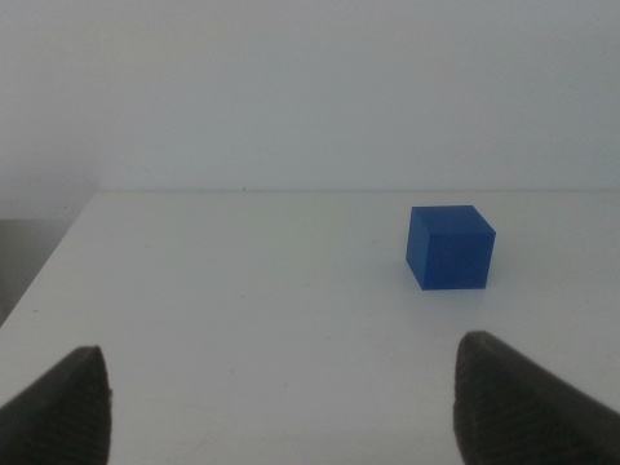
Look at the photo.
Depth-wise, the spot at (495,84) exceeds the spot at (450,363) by 21.0 cm.
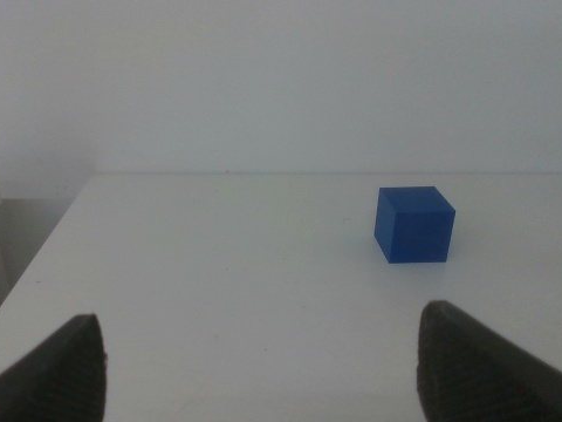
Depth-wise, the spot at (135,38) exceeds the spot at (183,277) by 12.2 cm.
